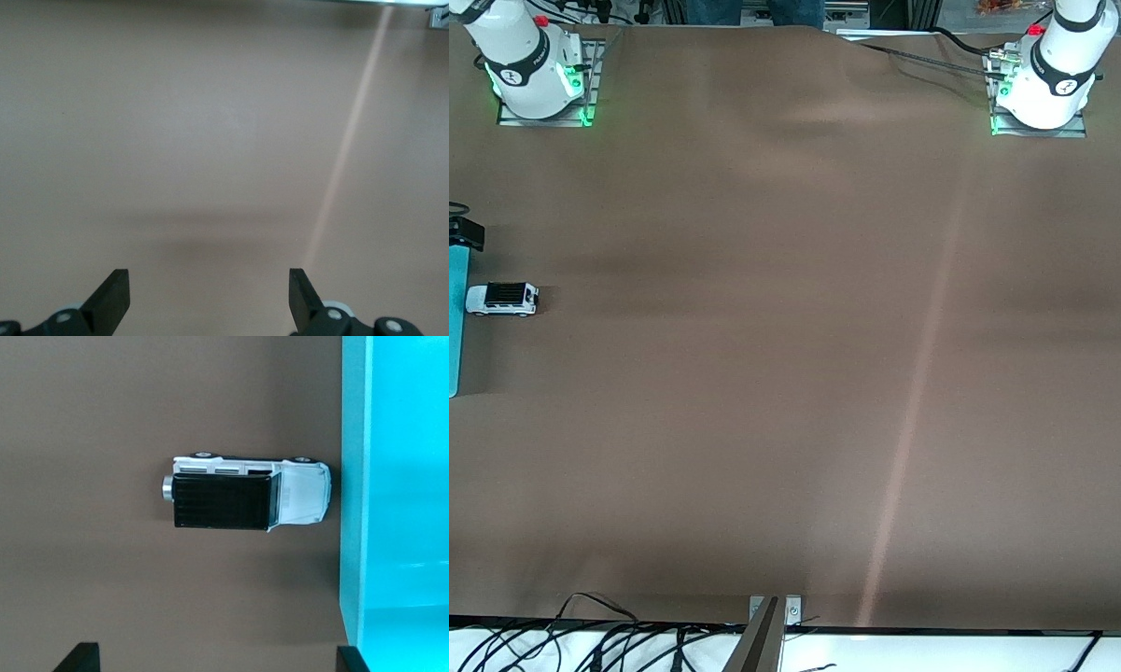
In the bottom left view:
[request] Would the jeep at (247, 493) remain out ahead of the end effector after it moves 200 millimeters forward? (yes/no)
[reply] no
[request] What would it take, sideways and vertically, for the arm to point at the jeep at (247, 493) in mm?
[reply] right by 12 / up by 54
